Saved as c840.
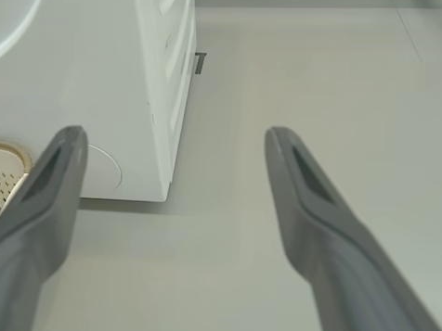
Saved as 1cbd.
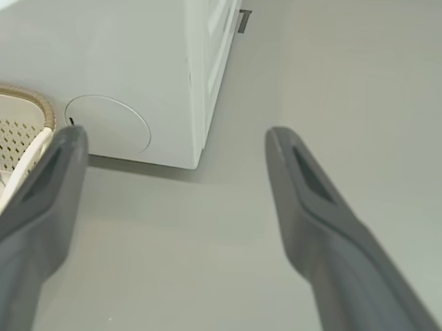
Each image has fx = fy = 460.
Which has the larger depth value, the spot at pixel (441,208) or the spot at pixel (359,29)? The spot at pixel (359,29)
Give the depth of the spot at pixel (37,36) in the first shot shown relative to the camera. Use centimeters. 44.1 centimeters
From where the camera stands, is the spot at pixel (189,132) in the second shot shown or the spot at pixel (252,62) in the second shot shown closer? The spot at pixel (189,132) in the second shot shown
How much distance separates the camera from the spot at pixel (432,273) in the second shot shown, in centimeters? 51.8 centimeters
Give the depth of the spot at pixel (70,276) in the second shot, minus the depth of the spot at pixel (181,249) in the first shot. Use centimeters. -10.1 centimeters
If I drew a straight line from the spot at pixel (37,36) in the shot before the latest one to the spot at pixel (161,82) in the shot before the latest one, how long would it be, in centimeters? 15.2 centimeters
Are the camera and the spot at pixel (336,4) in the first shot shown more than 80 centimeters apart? Yep
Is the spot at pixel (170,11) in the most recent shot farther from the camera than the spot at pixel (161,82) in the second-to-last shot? Nope
